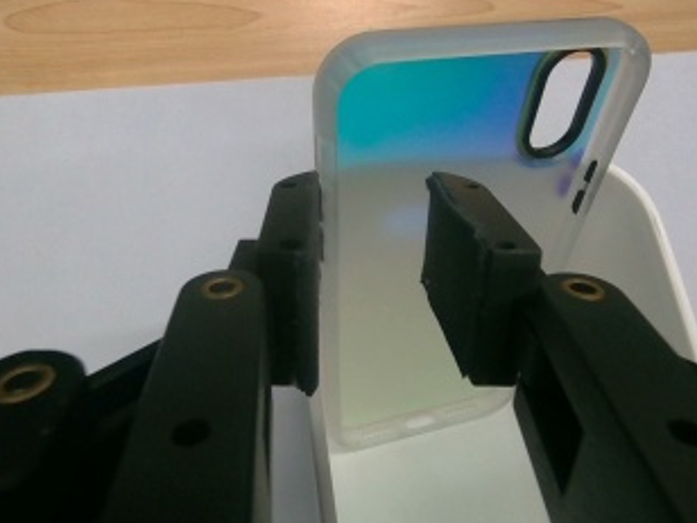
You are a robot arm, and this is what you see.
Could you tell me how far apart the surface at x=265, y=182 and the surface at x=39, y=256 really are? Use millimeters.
100
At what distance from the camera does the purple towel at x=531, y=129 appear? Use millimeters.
not visible
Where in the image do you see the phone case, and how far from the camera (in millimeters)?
x=379, y=241, 130 millimetres
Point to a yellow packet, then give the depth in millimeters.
not visible
